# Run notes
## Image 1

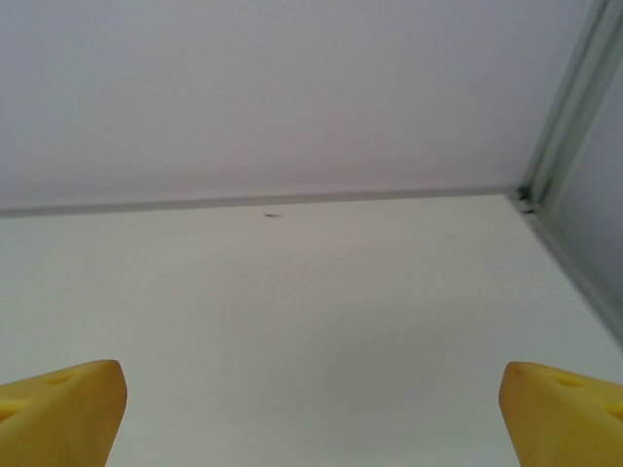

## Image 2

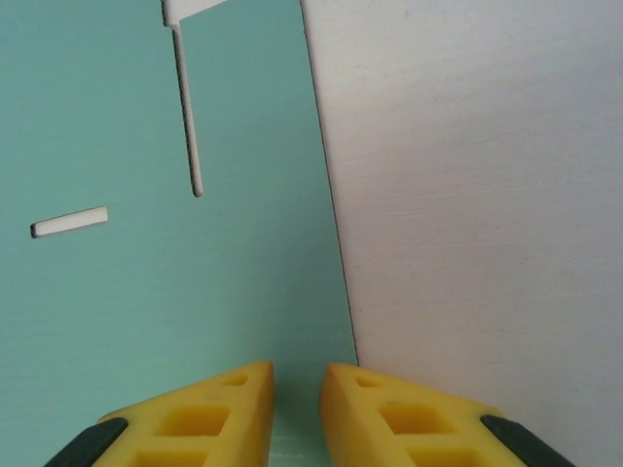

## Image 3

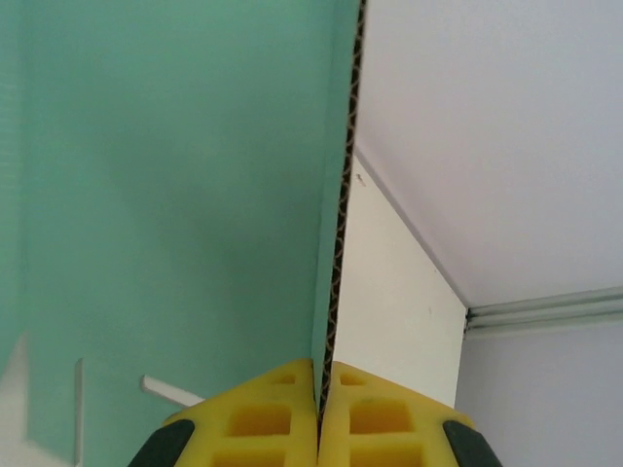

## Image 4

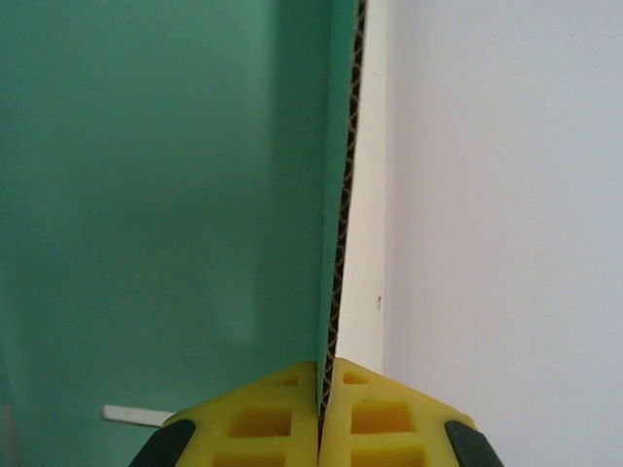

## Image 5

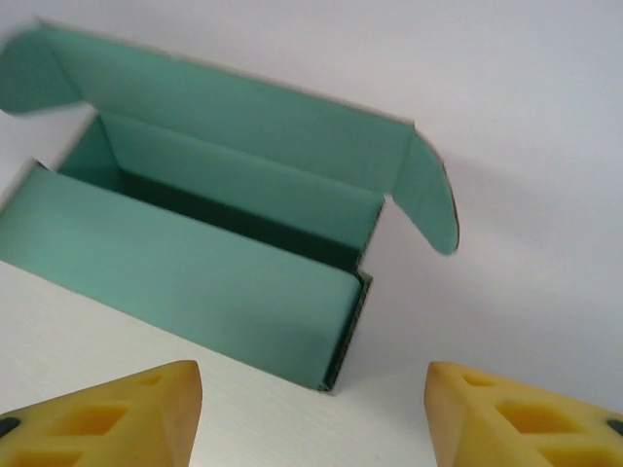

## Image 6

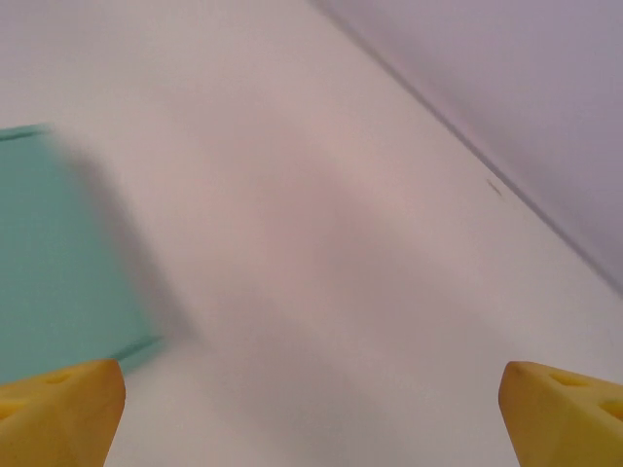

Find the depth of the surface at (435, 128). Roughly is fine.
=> 463 mm
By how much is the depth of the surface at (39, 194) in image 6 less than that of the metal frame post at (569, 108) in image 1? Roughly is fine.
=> 213 mm
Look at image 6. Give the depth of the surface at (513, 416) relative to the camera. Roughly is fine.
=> 89 mm
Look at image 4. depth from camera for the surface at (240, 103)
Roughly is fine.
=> 98 mm
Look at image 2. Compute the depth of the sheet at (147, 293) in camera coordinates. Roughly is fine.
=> 107 mm
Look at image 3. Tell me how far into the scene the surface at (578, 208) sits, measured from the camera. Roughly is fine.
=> 476 mm
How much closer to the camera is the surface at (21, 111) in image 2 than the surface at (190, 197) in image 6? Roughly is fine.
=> 162 mm
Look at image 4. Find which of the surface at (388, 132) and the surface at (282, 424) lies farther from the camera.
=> the surface at (388, 132)
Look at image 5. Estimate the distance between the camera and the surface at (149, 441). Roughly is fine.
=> 65 mm
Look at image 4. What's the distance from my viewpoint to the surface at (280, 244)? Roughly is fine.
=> 97 mm
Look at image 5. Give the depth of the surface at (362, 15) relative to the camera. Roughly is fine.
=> 319 mm
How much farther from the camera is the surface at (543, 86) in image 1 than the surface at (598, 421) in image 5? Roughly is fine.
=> 377 mm
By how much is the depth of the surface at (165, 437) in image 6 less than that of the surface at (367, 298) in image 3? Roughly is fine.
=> 220 mm
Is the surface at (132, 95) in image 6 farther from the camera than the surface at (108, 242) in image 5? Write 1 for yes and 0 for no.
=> 1
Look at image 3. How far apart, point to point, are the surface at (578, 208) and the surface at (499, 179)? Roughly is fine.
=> 103 mm
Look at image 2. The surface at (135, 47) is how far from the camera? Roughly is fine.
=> 111 mm
